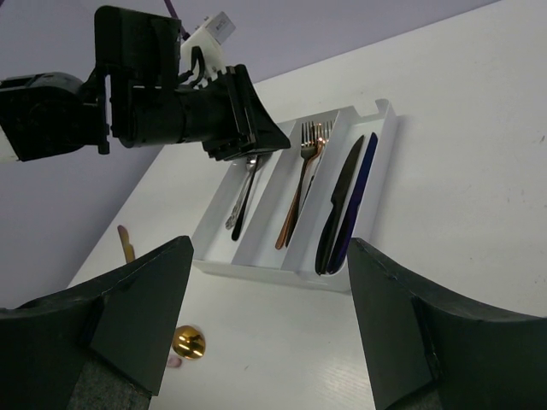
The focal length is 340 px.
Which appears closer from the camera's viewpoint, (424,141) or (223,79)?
(223,79)

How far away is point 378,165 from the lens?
402 millimetres

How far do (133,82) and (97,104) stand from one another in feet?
0.118

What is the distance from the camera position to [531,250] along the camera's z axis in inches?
10.90

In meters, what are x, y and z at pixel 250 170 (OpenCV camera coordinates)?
(-0.051, -0.054, 0.569)

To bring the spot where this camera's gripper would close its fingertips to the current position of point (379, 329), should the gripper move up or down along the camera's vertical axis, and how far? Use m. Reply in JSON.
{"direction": "down", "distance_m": 0.020}

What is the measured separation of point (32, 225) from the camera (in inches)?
27.98

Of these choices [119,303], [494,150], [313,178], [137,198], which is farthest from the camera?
[137,198]

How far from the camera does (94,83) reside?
0.284 meters

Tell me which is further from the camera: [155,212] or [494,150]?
[155,212]

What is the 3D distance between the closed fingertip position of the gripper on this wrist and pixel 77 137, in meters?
0.222

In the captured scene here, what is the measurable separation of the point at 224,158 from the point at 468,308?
0.350 metres

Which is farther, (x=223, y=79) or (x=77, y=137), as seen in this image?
(x=223, y=79)

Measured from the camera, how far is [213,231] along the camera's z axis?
0.524 m

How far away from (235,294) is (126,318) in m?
0.355

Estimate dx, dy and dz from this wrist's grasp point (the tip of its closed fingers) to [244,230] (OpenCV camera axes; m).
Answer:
(-0.049, 0.022, 0.347)

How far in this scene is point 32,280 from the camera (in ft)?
2.318

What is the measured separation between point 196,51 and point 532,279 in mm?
380

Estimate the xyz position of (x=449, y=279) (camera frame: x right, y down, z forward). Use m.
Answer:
(0.152, 0.069, 0.299)

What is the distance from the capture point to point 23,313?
0.210ft

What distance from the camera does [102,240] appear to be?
75.8 cm

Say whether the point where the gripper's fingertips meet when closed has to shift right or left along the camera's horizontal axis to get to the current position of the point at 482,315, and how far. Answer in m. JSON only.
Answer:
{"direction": "right", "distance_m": 0.046}

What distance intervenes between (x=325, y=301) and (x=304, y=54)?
537 mm

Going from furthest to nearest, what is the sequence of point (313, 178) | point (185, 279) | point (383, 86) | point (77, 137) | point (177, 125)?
1. point (383, 86)
2. point (313, 178)
3. point (177, 125)
4. point (77, 137)
5. point (185, 279)

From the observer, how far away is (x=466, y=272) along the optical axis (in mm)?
295

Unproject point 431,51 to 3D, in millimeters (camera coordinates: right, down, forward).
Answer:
(231, -232, 512)

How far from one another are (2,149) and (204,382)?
0.303m
